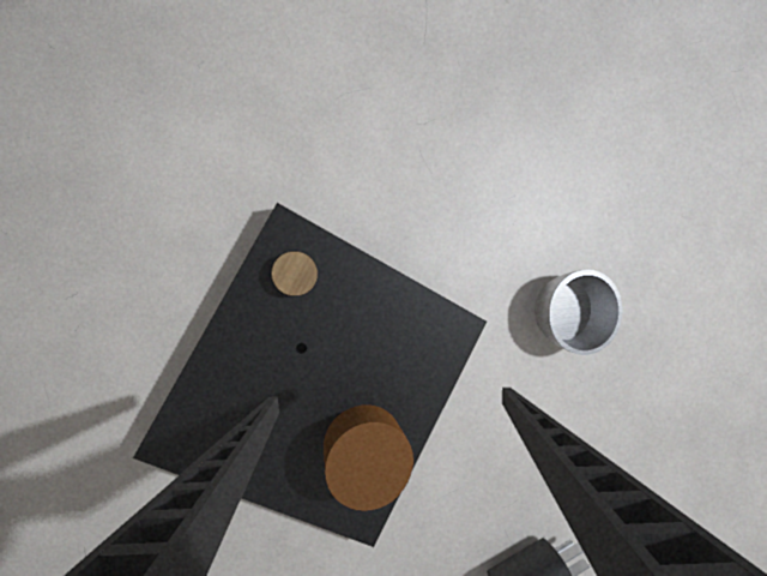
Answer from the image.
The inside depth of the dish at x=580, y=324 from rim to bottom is 2.0cm.
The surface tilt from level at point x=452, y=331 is 0 deg.
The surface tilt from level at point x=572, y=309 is 0 deg.
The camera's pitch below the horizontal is 78 deg.
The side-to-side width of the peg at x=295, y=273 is 2.3cm.
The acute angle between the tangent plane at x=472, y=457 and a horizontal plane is 0 deg.
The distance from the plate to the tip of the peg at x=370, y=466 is 2.5cm.
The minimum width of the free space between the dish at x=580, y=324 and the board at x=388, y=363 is 4.1cm.
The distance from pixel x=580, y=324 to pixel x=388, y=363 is 14.9cm.
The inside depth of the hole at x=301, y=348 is 1.1cm.
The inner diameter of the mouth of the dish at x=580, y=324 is 5.1cm.
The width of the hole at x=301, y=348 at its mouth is 0.6cm.
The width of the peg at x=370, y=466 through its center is 4.7cm.
